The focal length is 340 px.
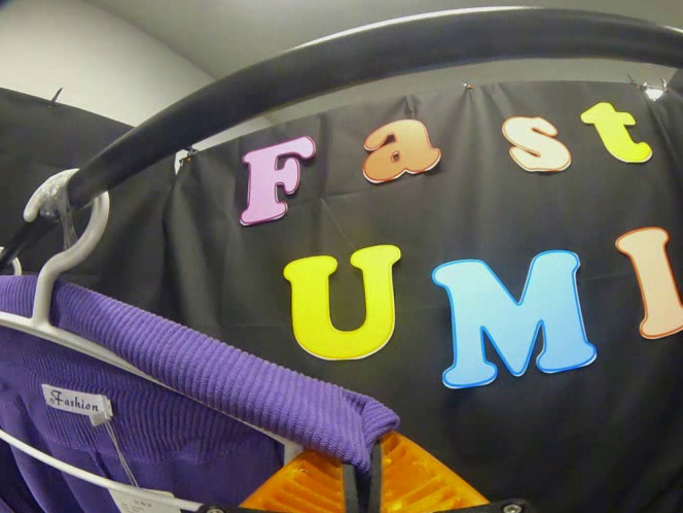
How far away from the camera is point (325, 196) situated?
0.94 metres

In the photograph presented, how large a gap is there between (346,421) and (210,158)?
48.93 inches

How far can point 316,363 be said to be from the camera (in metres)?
0.77

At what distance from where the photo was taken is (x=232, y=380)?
0.12 metres

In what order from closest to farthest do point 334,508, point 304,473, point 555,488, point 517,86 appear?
point 334,508 → point 304,473 → point 555,488 → point 517,86

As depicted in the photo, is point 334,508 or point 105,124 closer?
point 334,508

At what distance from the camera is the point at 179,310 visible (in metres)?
0.97

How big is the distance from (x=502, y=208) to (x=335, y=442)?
772mm

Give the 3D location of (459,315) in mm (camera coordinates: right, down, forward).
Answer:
(258, 146, 678)

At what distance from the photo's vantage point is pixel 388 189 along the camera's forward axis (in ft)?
2.86

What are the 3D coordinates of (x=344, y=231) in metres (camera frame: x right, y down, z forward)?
(0.006, -0.076, 0.874)

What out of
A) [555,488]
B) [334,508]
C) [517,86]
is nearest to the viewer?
[334,508]

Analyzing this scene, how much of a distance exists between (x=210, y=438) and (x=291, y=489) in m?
0.10

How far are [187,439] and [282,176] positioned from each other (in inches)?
38.43

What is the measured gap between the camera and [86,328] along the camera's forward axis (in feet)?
0.39

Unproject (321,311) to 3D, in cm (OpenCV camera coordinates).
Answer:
(-5.1, 15.5, 81.0)

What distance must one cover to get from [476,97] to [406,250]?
0.64m

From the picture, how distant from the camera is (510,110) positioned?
2.703 ft

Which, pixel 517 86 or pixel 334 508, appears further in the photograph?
pixel 517 86

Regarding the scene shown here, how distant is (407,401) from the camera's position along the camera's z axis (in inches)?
25.51

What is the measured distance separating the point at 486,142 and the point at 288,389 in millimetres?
915

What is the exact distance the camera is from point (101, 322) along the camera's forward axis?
0.12 metres

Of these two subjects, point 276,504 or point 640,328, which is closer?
point 276,504
